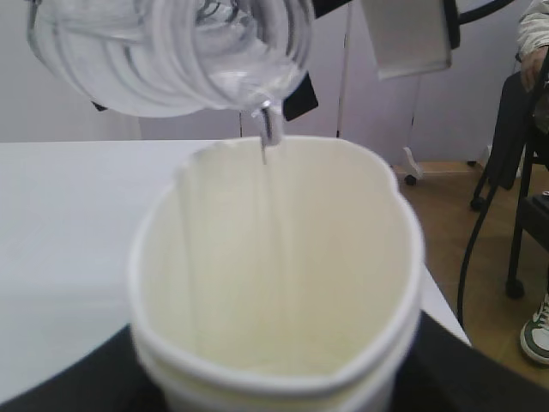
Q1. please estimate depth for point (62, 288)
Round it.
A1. About 30 centimetres

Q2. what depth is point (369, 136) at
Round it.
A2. About 188 centimetres

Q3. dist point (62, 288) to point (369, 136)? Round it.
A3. About 172 centimetres

